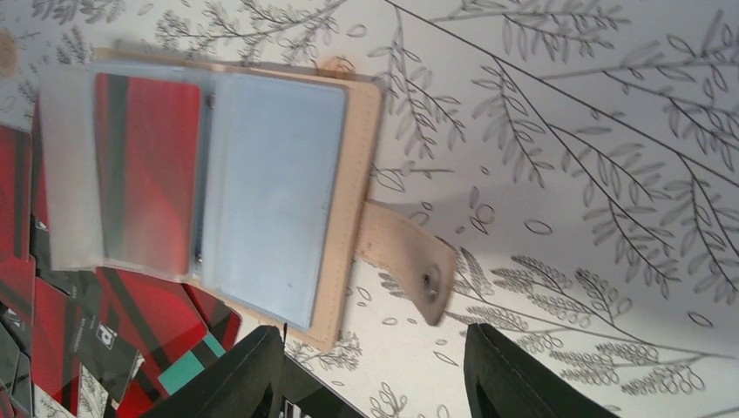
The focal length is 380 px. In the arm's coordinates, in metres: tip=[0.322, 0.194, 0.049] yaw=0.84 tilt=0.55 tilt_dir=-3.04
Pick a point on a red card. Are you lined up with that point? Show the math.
Red card: pixel (14, 138)
Spot straight below the gripper: (423, 303)
Gap right in the picture ≈ -0.277 m
Gap up in the picture ≈ 0.072 m
Picture right, in the arm's axes = (cos(yaw), sin(yaw)) = (cos(0.84), sin(0.84)) = (0.667, 0.745)
Picture up, in the arm's axes = (-sin(yaw), cos(yaw)) = (-0.745, 0.667)
Move = gap right × picture right + gap up × picture up = -0.277 × (0.667, 0.745) + 0.072 × (-0.745, 0.667) = (-0.238, -0.158) m
New position = tip + move = (0.322, 0.194) + (-0.238, -0.158) = (0.084, 0.036) m
Length of the move = √((-0.238)² + (-0.158)²) = 0.286 m
Lined up (within 0.02 m)? 0.286 ≥ 0.02, so no
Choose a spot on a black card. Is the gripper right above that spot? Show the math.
Black card: pixel (106, 353)
Spot straight below the gripper: (423, 303)
Gap right in the picture ≈ -0.199 m
Gap up in the picture ≈ -0.059 m
Picture right, in the arm's axes = (cos(yaw), sin(yaw)) = (cos(0.84), sin(0.84)) = (0.667, 0.745)
Picture up, in the arm's axes = (-sin(yaw), cos(yaw)) = (-0.745, 0.667)
Move = gap right × picture right + gap up × picture up = -0.199 × (0.667, 0.745) + (-0.059) × (-0.745, 0.667) = (-0.089, -0.188) m
New position = tip + move = (0.322, 0.194) + (-0.089, -0.188) = (0.233, 0.006) m
Length of the move = √((-0.089)² + (-0.188)²) = 0.208 m
Lined up (within 0.02 m)? 0.208 ≥ 0.02, so no
